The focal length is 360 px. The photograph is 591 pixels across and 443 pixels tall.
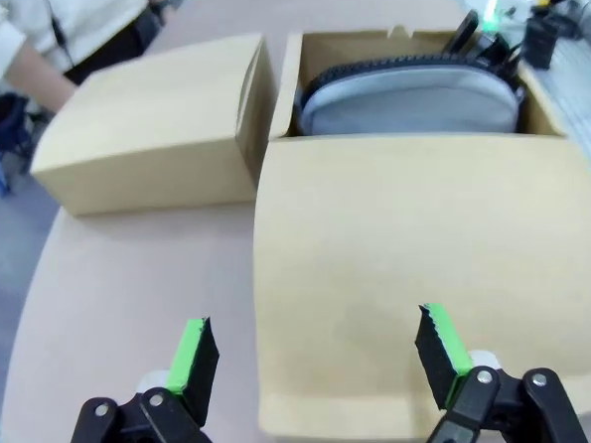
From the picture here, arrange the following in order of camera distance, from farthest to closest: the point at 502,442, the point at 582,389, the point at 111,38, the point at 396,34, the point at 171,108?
the point at 111,38 > the point at 396,34 > the point at 171,108 > the point at 502,442 > the point at 582,389

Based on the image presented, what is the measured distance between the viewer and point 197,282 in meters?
0.299

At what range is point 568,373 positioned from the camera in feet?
0.457

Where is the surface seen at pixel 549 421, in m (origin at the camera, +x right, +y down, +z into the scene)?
(0.066, 0.051, 0.066)

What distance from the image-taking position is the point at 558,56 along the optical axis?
651mm

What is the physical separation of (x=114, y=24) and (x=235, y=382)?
0.689 m

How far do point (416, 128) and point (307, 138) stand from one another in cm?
11.7

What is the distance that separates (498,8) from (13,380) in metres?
1.163

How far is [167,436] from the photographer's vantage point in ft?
0.241

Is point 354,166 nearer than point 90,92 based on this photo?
Yes

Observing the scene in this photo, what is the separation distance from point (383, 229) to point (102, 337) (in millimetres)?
258

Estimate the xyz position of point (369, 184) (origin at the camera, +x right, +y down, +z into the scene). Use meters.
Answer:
(0.046, -0.023, 0.221)

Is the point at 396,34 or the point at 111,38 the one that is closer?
the point at 396,34

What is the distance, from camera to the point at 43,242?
1400mm

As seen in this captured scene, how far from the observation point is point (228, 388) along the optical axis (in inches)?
9.61

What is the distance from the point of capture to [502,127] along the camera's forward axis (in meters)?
0.288

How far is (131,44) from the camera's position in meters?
0.641

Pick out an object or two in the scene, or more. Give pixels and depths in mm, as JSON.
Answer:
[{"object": "pouch", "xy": [410, 95], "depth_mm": 292}, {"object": "flap lid", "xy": [417, 253], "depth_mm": 192}, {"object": "closed box", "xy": [153, 118], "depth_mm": 296}]
